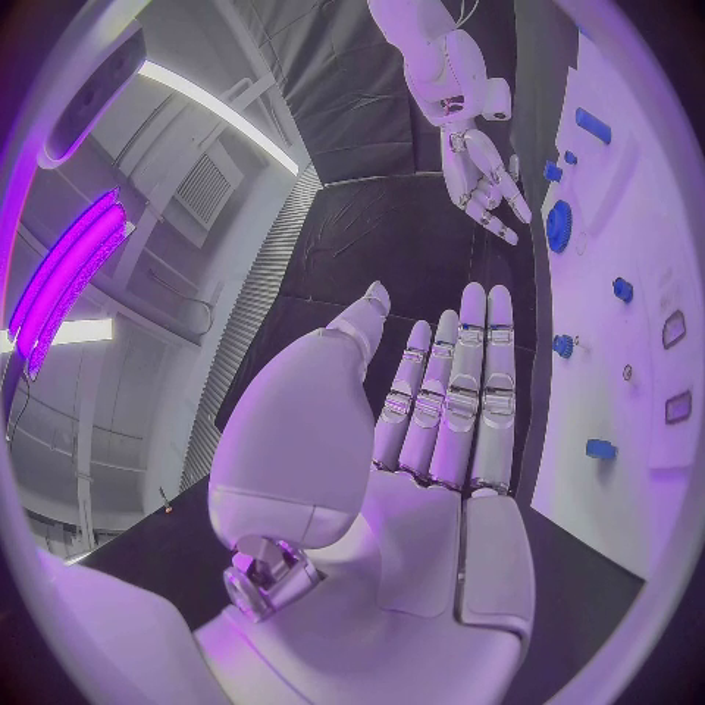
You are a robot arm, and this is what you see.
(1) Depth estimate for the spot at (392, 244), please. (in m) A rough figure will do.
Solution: 0.90 m
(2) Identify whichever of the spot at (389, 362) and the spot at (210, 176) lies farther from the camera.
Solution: the spot at (210, 176)
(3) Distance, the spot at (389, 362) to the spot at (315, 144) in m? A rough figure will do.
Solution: 1.30 m
